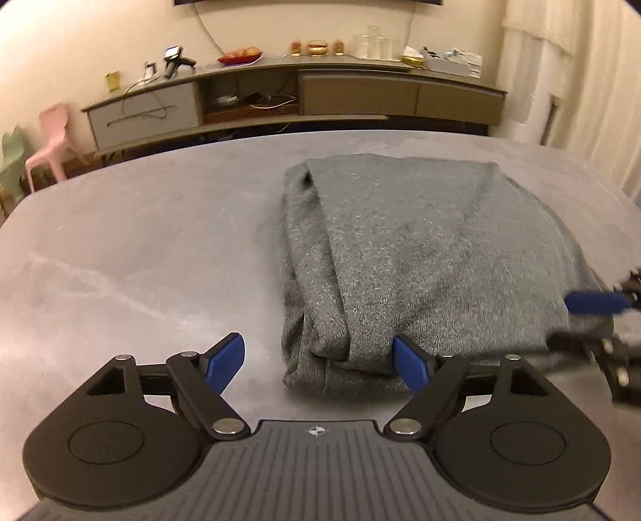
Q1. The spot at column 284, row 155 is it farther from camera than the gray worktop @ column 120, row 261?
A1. yes

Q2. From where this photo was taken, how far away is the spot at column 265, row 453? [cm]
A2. 5.6 cm

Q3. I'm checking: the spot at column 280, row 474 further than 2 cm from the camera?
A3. yes

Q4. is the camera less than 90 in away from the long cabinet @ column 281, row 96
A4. yes

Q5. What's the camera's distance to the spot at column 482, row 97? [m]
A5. 1.307 m

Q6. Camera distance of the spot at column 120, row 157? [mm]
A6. 1306 mm

